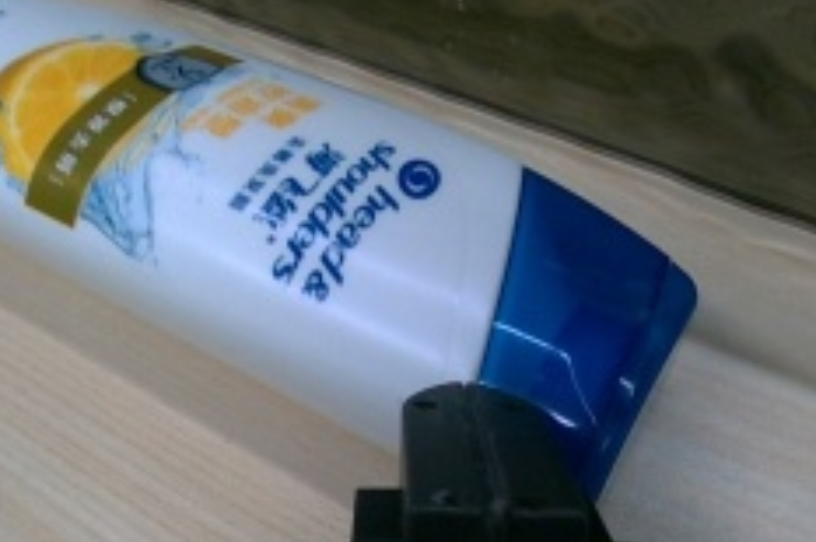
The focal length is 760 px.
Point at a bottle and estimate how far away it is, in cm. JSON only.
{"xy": [344, 246], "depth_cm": 12.1}
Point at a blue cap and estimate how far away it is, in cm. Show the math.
Location: (597, 302)
Edge pixels: (497, 300), (653, 380)
Size in pixels = sqrt((653 - 497)^2 + (380 - 300)^2) = 175 px
Real size: about 2.5 cm
Distance from the camera = focal length * real size / size in pixels = 760 * 2.5 / 175 = 10.9 cm
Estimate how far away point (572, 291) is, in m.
0.116
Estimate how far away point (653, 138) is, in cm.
14.9
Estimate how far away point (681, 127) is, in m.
0.143
